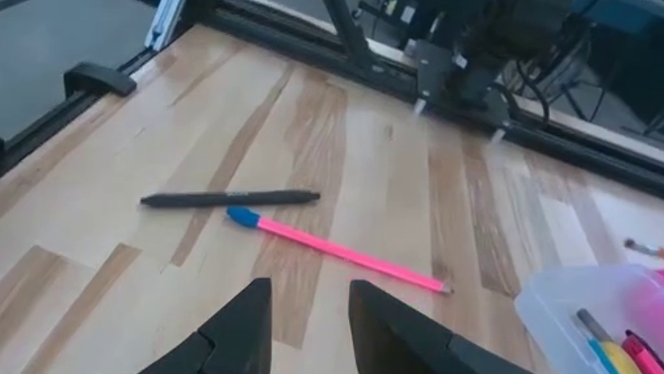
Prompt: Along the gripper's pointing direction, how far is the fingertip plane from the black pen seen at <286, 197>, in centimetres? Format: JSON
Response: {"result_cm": 23.7}

